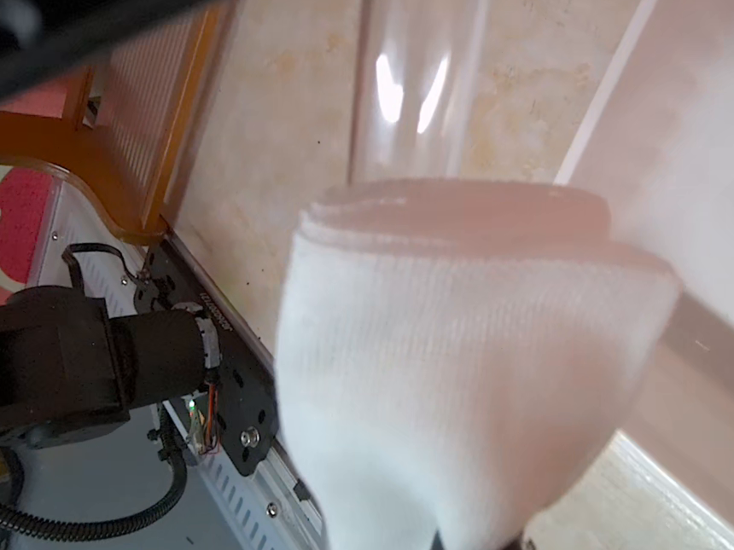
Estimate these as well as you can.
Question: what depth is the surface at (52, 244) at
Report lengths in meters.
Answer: 0.691 m.

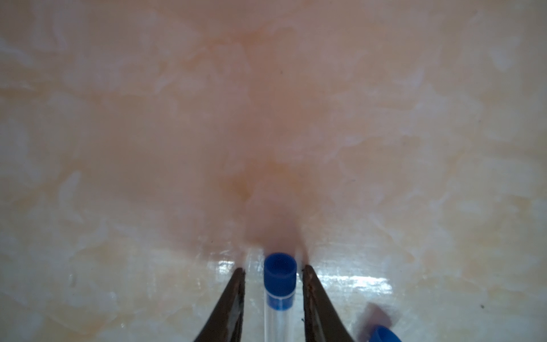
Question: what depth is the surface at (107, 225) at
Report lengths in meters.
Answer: 0.097 m.

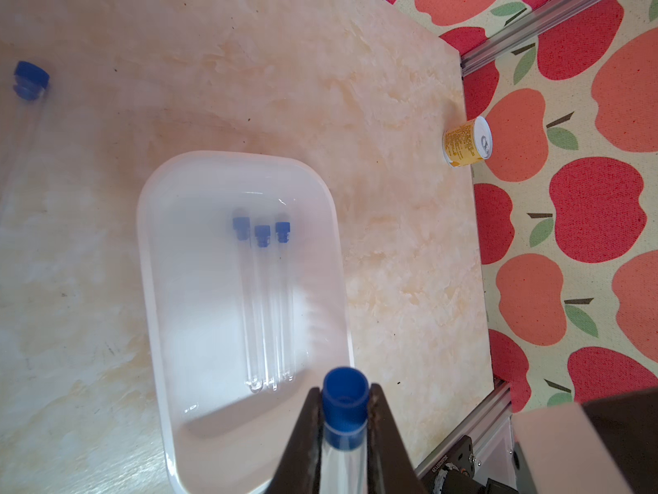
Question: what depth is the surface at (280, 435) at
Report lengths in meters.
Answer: 0.274 m.

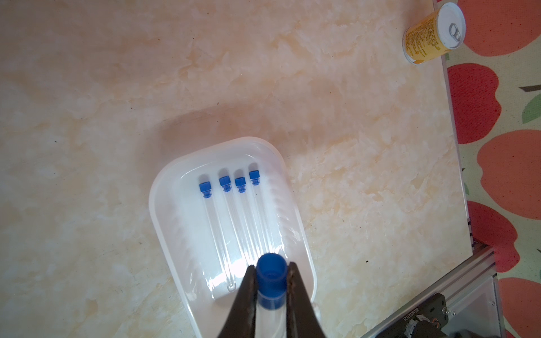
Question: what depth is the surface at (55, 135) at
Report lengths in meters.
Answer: 0.227 m.

